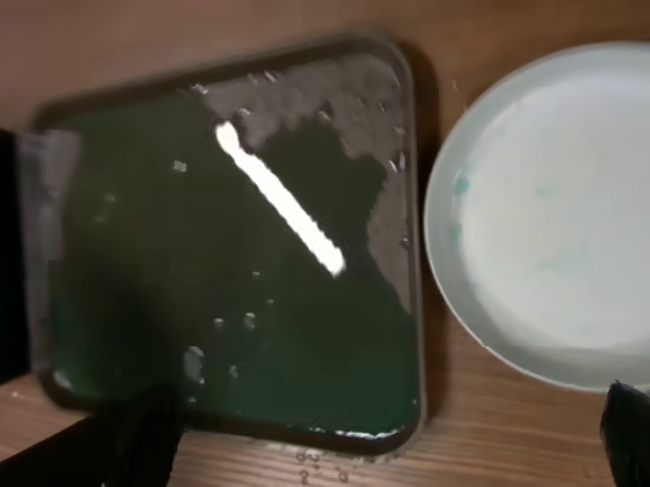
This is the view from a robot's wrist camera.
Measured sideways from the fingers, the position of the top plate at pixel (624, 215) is 135mm right.
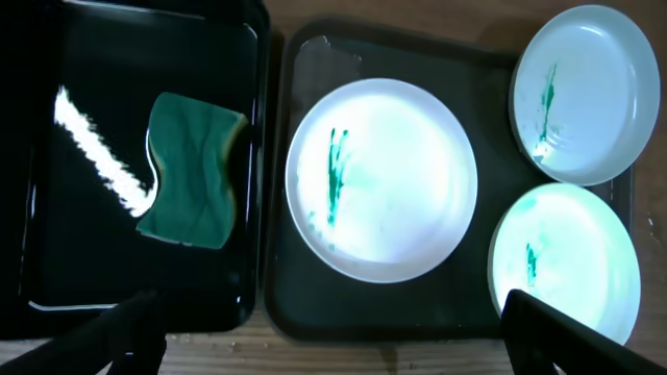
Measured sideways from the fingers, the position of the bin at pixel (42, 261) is 226mm left.
